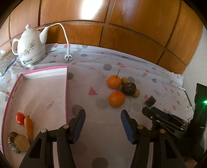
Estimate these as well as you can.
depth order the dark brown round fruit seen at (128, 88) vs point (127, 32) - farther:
point (127, 32)
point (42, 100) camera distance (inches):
6.1
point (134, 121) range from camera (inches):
3.3
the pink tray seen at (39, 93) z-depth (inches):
6.4
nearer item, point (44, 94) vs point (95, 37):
point (44, 94)
